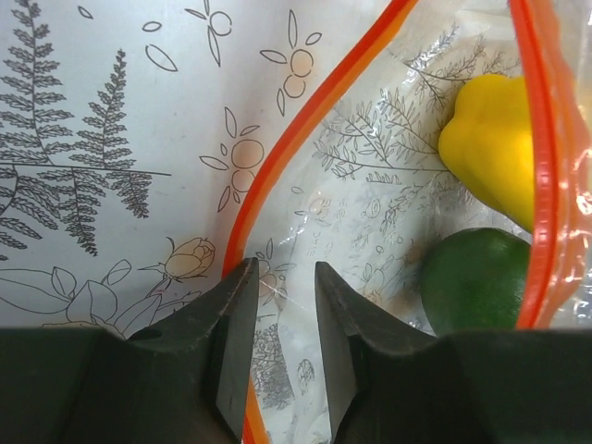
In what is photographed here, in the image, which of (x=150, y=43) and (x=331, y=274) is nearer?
(x=150, y=43)

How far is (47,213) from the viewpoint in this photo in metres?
0.102

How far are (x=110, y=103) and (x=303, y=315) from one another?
0.130 meters

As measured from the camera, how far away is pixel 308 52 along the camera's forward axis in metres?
0.126

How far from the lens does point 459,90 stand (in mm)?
178

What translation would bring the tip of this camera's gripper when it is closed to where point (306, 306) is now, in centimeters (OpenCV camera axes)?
(1.0, 2.3, 3.4)

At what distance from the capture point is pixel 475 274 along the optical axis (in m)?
0.187

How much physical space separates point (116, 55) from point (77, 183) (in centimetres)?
3.7

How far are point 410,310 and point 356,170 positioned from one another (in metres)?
0.127

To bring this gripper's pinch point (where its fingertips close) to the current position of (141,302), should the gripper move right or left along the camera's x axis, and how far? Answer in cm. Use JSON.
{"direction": "left", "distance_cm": 5.2}

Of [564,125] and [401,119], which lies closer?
[564,125]

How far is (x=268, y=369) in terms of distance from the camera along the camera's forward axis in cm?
18.7

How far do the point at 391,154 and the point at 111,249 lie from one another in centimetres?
12.5

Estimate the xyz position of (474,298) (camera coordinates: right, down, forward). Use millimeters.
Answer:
(96, 38, 186)

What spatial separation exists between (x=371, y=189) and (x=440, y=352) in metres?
0.142

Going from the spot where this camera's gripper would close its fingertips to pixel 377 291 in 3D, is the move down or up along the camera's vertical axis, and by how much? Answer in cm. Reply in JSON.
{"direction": "down", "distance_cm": 2.1}

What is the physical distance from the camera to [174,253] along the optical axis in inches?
5.11

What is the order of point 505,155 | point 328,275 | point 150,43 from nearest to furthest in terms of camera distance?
point 150,43
point 328,275
point 505,155

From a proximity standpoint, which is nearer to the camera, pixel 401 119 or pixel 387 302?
pixel 401 119

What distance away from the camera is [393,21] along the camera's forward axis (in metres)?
0.139

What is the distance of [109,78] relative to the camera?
0.318ft

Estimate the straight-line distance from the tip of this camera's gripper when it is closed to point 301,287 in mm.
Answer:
29

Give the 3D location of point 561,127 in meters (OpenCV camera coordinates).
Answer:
(0.103, -0.037, 0.136)

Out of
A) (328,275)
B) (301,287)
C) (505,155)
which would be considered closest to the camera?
(328,275)

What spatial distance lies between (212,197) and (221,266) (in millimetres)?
30

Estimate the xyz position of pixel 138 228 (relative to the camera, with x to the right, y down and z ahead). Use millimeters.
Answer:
(-49, 1, 119)

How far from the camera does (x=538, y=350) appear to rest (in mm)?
32
